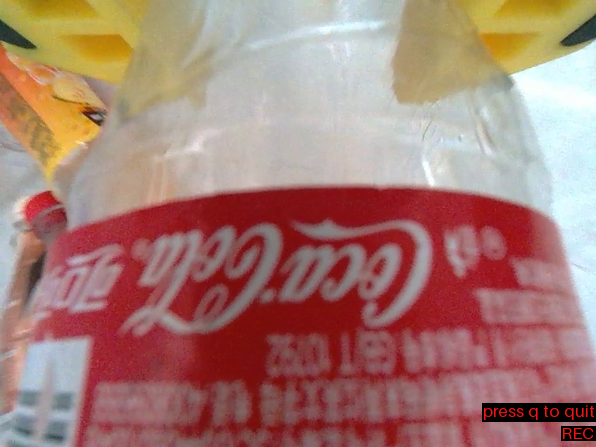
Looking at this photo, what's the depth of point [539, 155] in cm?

17.4 centimeters

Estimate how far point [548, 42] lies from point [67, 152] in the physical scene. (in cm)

22.2 centimeters

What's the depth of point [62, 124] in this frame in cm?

20.8 centimeters

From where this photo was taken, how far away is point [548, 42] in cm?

6.2 centimeters

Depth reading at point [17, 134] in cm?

22.3 centimeters

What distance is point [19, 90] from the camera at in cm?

22.0 centimeters

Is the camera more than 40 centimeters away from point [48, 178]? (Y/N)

N

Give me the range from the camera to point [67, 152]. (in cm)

20.1 centimeters

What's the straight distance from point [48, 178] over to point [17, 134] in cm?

4.4 centimeters

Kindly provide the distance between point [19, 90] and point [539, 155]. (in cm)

29.4 centimeters

